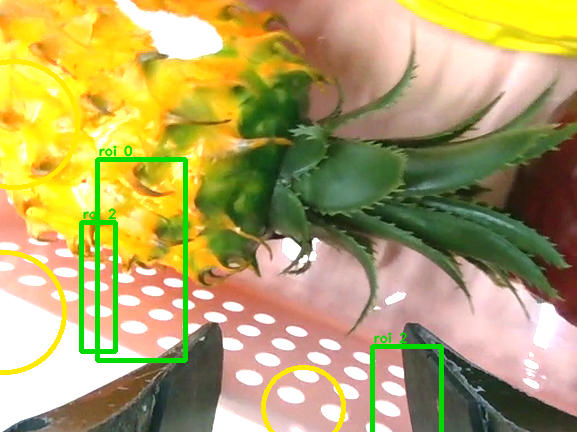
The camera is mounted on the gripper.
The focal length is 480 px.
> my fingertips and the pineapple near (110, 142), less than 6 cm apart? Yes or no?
No
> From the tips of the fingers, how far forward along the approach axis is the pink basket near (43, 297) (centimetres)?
About 1.5 cm
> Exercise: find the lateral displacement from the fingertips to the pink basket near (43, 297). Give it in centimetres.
9.1 cm left
